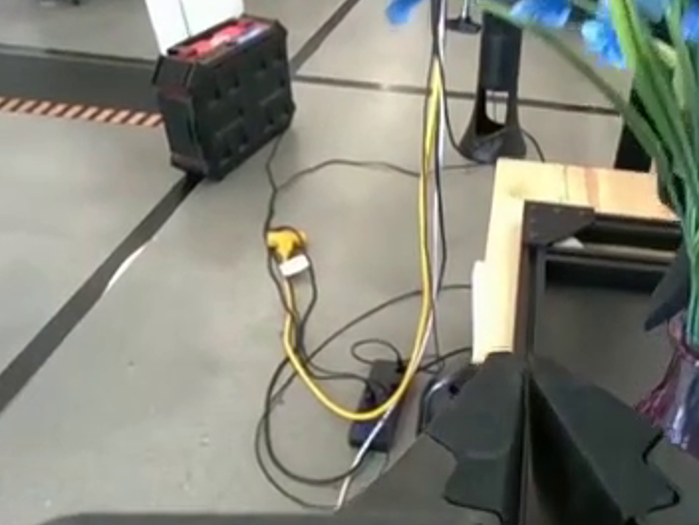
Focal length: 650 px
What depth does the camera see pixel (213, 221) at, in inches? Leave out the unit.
81.5

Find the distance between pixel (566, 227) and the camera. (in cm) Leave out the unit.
50.2

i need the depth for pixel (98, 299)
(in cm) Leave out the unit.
182.2

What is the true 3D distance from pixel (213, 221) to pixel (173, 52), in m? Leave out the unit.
0.532

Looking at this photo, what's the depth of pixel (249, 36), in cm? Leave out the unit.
220.8

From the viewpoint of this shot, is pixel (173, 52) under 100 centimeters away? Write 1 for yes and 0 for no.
0

